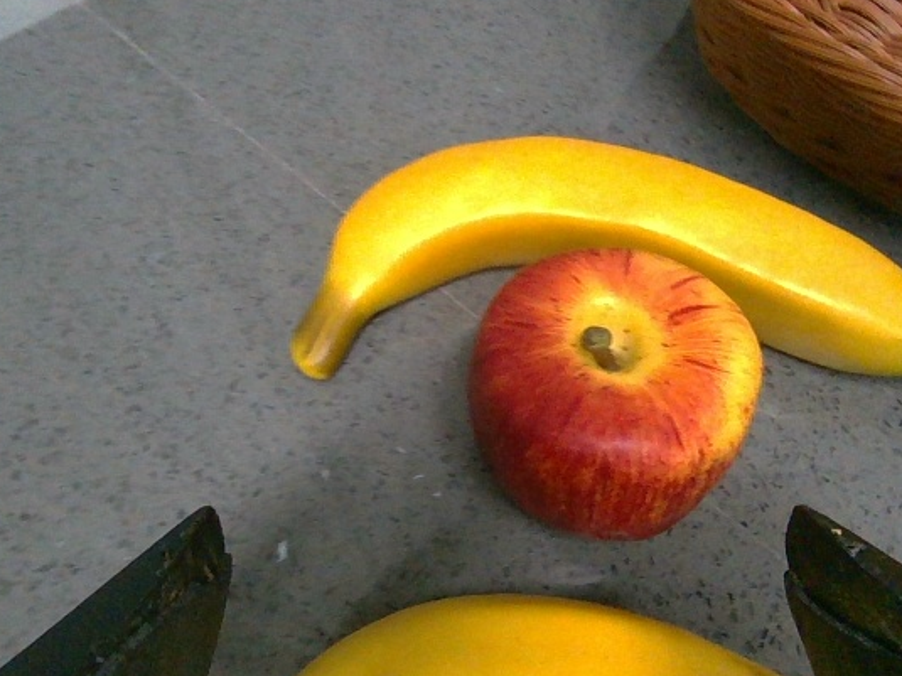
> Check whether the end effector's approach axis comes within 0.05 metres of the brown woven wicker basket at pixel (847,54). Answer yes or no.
no
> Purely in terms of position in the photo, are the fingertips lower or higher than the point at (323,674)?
higher
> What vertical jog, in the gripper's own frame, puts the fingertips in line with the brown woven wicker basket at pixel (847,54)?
5.4 centimetres up
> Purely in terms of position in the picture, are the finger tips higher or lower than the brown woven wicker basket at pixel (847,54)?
lower
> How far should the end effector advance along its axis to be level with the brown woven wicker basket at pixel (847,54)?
13.3 centimetres
